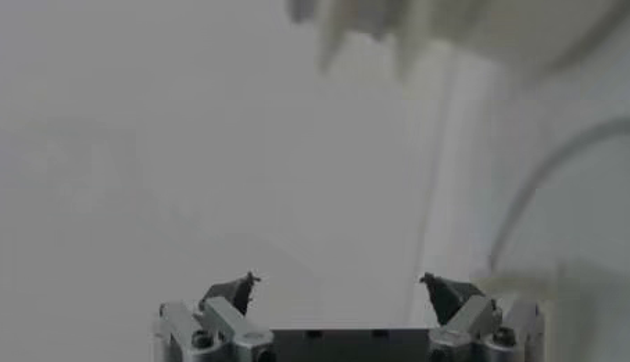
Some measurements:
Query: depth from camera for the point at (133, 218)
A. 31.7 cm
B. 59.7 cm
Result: B.
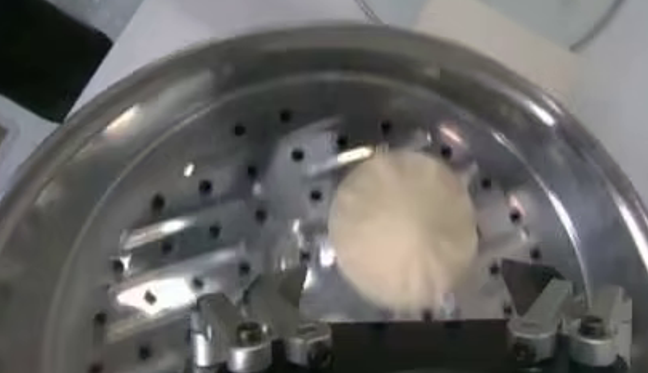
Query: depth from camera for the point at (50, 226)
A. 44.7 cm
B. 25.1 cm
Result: B.
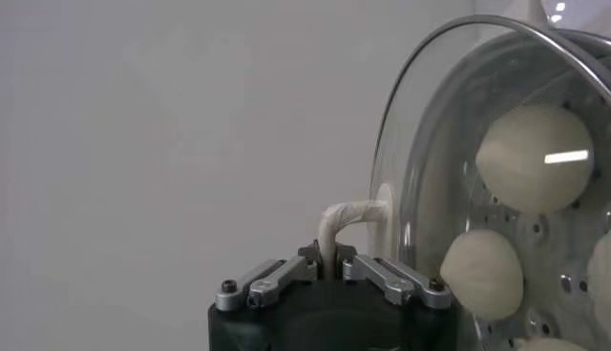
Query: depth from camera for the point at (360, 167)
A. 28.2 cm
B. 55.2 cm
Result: B.
